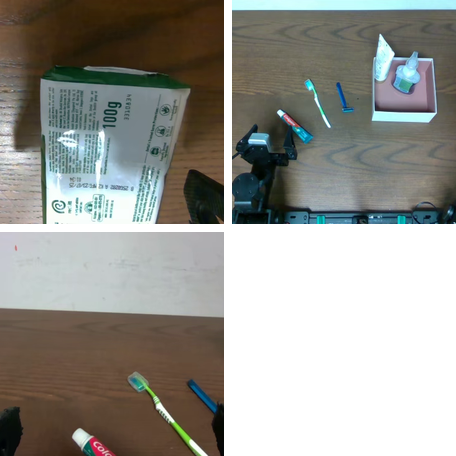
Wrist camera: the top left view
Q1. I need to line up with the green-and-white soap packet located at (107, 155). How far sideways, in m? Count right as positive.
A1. 0.008

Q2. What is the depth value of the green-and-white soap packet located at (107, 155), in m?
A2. 0.080

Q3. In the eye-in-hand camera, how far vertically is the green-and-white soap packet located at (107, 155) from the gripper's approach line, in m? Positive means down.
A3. -0.022

